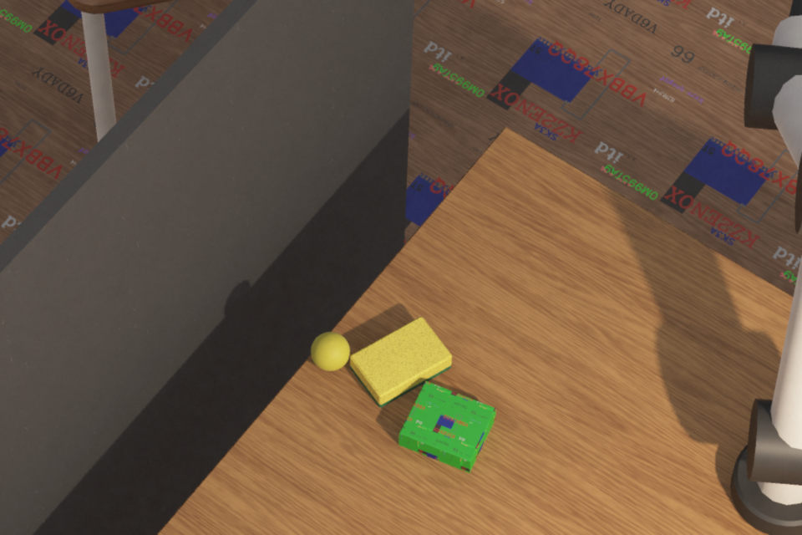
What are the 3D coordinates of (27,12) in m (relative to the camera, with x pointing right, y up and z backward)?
(-0.549, 0.374, -4.053)

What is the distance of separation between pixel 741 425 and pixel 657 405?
0.094 metres

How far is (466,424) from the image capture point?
2.976 m

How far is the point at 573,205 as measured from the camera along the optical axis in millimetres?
3162

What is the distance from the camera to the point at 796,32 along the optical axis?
110.08 inches

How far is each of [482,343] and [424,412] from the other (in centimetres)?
12.6

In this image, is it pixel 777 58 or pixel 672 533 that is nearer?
pixel 777 58

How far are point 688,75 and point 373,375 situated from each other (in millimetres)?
1175

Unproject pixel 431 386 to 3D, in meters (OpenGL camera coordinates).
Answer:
(0.033, -0.129, -2.999)

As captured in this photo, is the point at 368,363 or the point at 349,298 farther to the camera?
the point at 349,298

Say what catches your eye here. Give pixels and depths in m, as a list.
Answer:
- sponge [400,362]: 3.016 m

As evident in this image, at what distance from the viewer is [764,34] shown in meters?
4.060

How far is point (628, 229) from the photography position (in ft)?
10.321

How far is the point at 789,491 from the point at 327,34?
0.696 m

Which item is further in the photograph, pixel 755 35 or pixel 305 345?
pixel 755 35

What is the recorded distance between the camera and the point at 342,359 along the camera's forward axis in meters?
3.013

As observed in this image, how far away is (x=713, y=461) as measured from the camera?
2990 mm

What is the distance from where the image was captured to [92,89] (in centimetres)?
366.6
